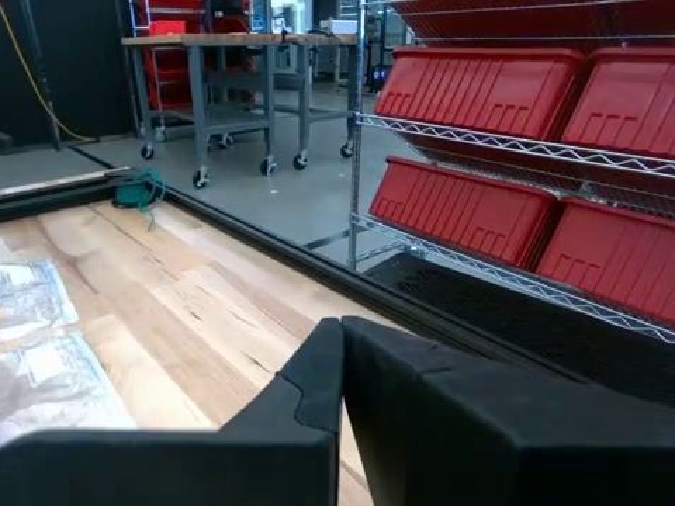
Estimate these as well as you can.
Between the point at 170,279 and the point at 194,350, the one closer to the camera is the point at 194,350.
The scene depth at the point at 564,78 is 108.1 centimeters.
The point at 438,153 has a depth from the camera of 143.9 centimeters.
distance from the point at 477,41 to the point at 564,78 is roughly 28.2 centimeters
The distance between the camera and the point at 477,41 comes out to 125.7 centimeters.
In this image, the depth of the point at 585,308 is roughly 109.6 centimeters.
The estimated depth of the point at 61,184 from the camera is 70.0 centimeters.
